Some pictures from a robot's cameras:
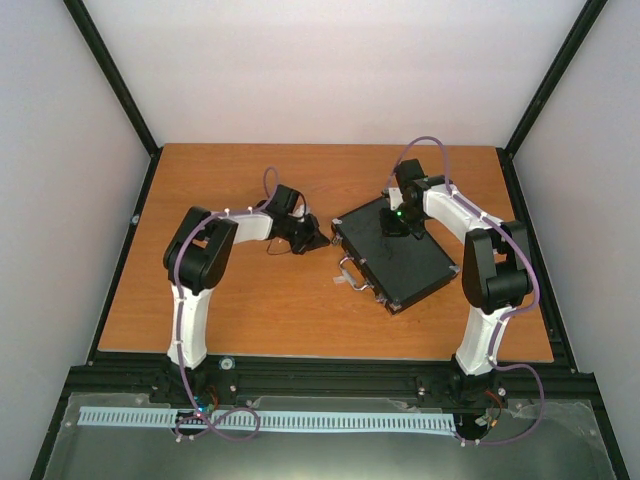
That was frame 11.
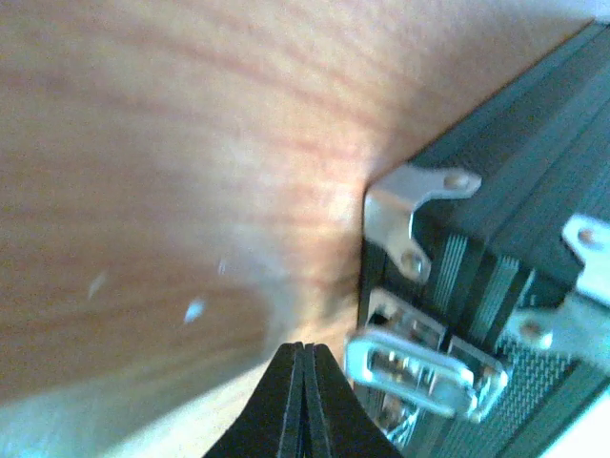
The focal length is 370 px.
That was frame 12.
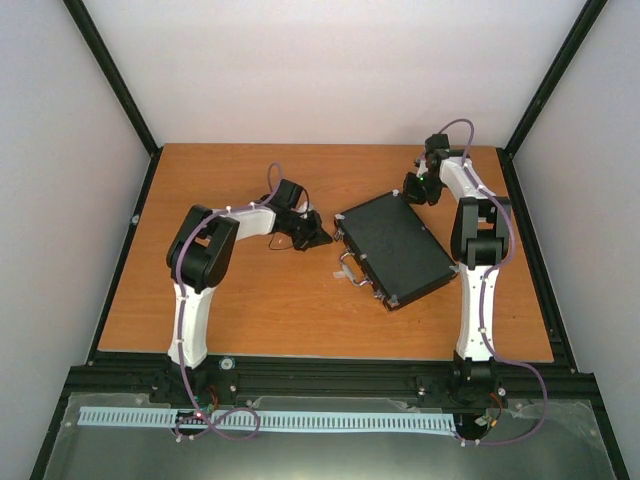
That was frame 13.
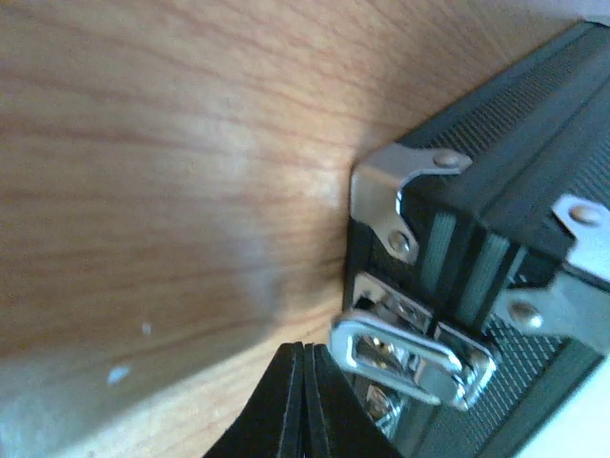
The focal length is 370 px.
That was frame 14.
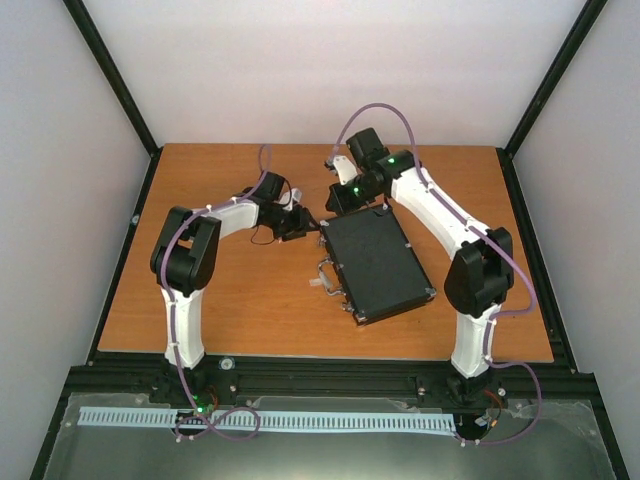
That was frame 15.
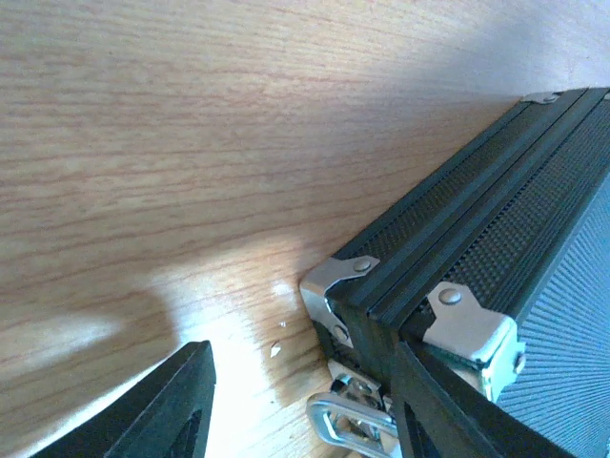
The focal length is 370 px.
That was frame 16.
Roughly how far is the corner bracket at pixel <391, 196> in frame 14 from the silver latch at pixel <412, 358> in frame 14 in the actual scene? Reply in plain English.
Close to 4.3cm.
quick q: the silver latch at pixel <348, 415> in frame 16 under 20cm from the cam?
Yes.
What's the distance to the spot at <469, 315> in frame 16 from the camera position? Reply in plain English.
Its depth is about 9.1cm.
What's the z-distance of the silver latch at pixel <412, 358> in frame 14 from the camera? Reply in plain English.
That's 9.7cm.
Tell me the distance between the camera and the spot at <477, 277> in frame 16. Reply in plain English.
I'd say 10.3cm.
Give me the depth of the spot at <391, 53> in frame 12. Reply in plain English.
The depth is 7.9cm.
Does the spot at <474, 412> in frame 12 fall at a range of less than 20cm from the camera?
Yes.
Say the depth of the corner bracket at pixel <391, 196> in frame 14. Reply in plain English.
8.7cm from the camera.
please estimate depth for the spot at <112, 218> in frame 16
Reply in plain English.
Roughly 8.5cm.
